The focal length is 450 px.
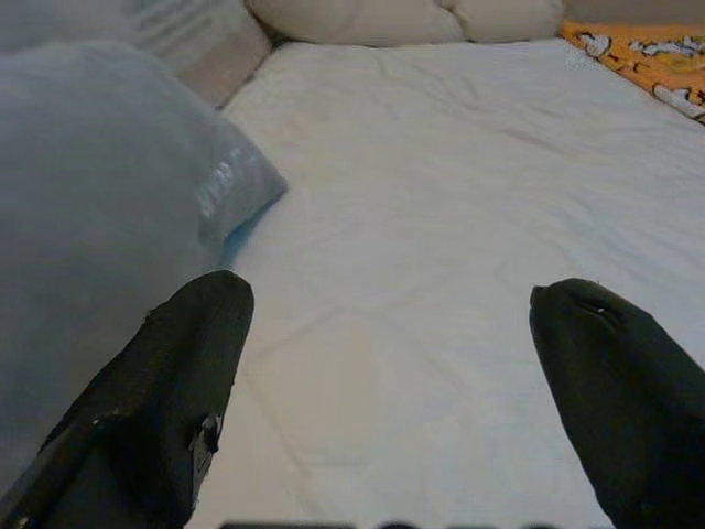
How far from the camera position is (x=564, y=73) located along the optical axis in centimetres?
86.5

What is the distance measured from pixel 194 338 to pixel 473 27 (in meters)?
1.184

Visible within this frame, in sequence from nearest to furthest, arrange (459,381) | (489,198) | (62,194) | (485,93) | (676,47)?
(62,194), (459,381), (489,198), (485,93), (676,47)

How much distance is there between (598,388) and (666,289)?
0.402m

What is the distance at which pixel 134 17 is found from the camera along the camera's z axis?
591mm

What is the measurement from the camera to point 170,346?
0.223 feet

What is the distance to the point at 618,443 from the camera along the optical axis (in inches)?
2.79

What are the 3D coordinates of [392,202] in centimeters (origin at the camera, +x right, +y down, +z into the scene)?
(4.2, -7.1, 51.0)

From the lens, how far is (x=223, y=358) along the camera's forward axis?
8.3 cm

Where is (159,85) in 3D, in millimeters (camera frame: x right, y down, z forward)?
(-165, -151, 376)

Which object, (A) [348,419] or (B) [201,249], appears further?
(B) [201,249]

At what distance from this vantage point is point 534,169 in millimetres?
574

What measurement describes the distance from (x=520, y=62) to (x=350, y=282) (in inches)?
29.81

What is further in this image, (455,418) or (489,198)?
(489,198)

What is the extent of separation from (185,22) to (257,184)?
42.4cm

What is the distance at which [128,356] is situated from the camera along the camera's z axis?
0.066 meters

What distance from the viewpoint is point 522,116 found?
0.711 meters

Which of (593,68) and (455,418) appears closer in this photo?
(455,418)

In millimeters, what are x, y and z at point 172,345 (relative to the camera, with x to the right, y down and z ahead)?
(-28, 12, 68)

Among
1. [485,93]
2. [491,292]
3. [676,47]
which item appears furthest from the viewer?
[676,47]

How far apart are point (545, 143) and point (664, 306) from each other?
1.068 feet

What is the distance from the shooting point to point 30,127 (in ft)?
0.859

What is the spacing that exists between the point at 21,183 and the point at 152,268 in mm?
90
